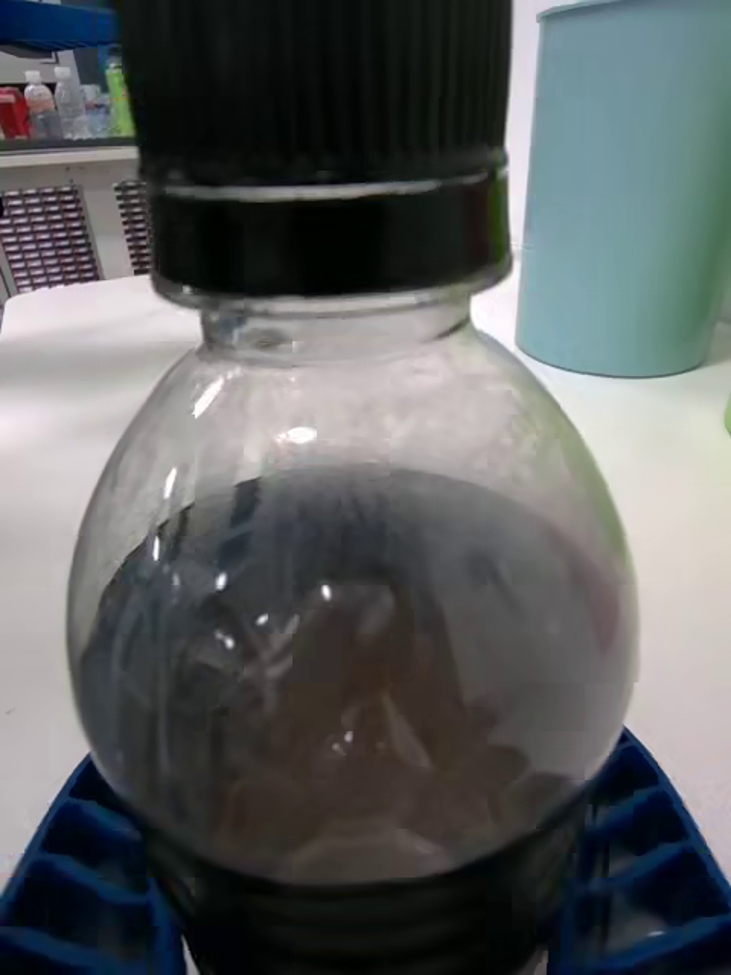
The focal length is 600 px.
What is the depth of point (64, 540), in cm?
29.4
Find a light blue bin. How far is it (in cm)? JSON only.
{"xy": [628, 218], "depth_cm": 38.0}
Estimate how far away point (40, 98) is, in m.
1.377
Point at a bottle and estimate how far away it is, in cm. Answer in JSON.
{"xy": [69, 99], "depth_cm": 142.2}
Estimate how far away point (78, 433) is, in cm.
39.5
